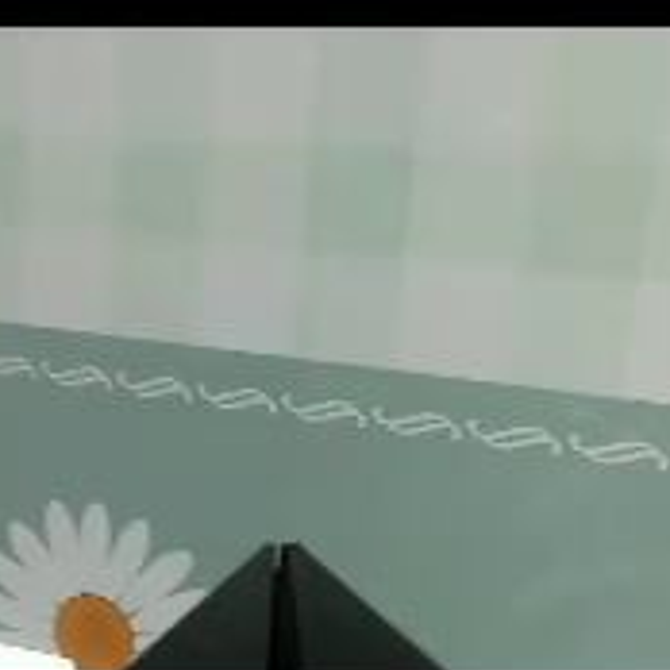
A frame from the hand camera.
The distance between the lens and the surface at 313,552 is 36.4 centimeters.
The photo places the surface at 386,402 at a depth of 35.0 centimeters.
Along the camera's viewing axis, the surface at 437,152 is 33.7 centimeters out.
